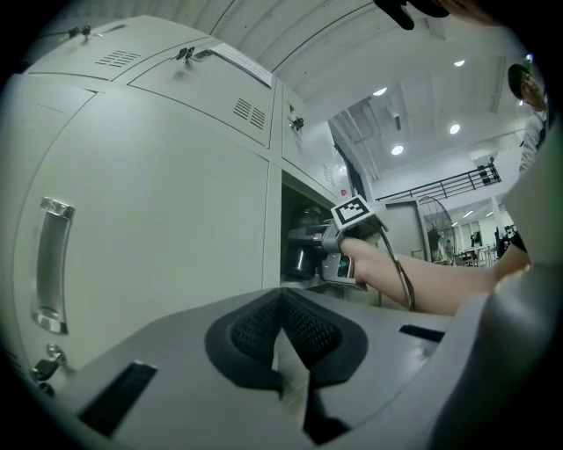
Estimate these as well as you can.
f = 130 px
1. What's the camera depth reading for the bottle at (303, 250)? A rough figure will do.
27 cm
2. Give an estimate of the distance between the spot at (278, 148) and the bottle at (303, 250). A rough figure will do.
21 cm
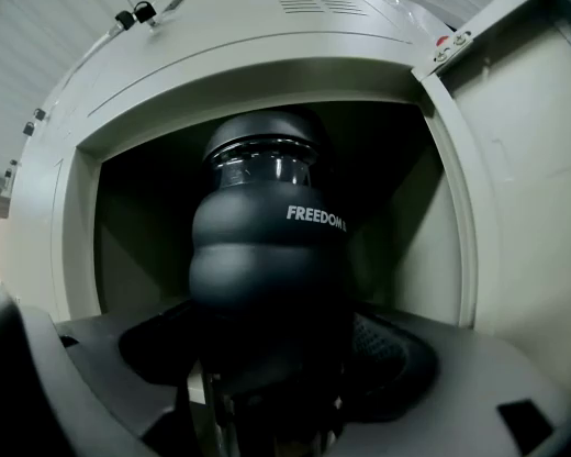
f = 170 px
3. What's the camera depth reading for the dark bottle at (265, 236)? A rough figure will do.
8 cm
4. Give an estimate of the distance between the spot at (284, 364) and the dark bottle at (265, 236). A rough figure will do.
7 cm
